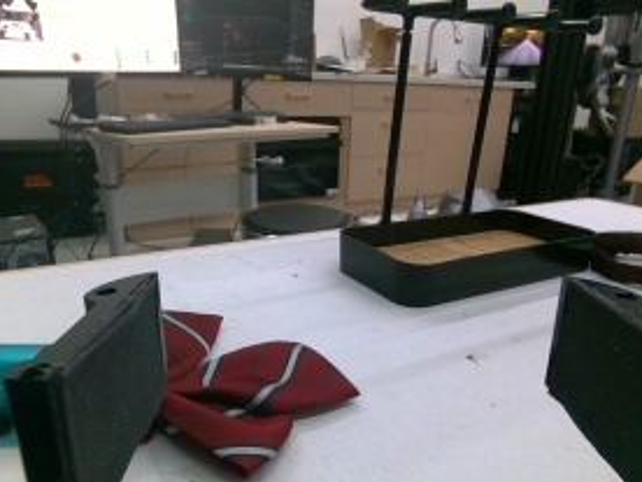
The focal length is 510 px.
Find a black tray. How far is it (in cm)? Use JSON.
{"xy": [415, 285], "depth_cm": 32.6}
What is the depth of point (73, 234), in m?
2.636
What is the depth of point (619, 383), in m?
0.081
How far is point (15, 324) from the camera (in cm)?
29.9
